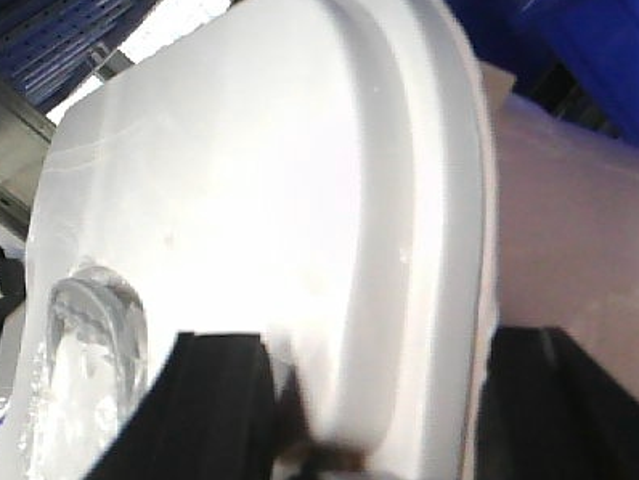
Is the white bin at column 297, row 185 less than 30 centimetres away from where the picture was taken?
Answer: Yes
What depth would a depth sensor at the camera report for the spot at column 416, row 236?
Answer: 11.1 centimetres from the camera.
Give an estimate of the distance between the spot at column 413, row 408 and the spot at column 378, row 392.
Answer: About 0.5 centimetres apart.
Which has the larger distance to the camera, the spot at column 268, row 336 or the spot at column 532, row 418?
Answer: The spot at column 268, row 336 is farther.
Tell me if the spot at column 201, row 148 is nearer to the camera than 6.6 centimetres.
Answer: No
